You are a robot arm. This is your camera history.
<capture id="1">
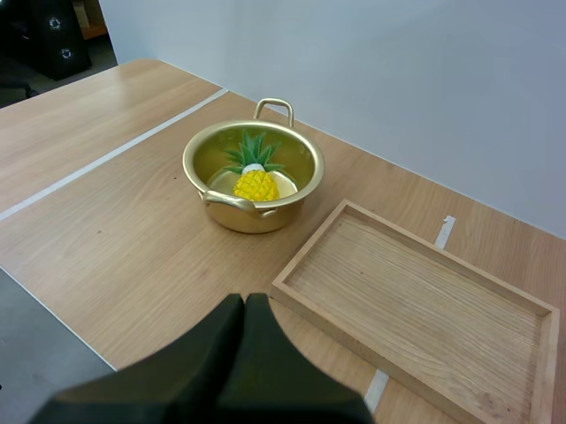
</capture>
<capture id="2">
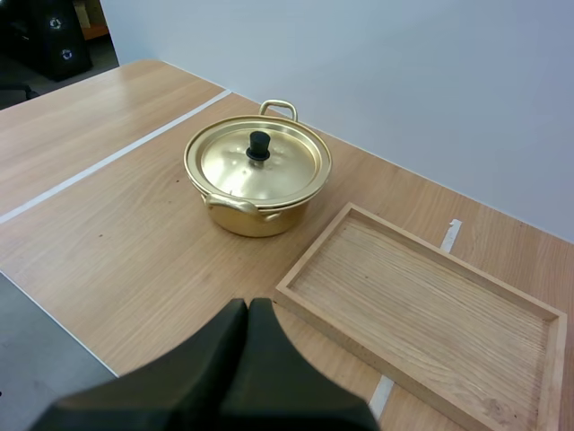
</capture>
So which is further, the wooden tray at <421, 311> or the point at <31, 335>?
the point at <31, 335>
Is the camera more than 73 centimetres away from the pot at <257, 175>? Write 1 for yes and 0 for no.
0
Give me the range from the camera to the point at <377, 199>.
48.8 centimetres
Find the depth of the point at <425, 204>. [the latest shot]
49.0 centimetres
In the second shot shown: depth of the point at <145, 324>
33.5 centimetres
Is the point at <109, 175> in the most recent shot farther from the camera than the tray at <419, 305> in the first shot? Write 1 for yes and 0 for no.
1
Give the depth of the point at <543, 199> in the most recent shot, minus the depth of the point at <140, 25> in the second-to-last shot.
-23.0 centimetres
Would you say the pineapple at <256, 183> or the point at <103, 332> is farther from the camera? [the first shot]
the pineapple at <256, 183>
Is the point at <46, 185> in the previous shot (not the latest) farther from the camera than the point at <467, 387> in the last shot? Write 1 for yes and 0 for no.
1
